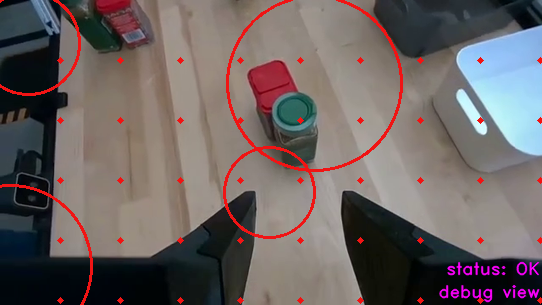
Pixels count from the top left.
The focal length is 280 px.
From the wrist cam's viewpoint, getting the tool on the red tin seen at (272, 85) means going up.
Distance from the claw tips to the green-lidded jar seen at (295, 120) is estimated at 6.5 in.
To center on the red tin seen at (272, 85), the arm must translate left.
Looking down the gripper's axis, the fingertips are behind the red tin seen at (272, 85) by 8.9 in.
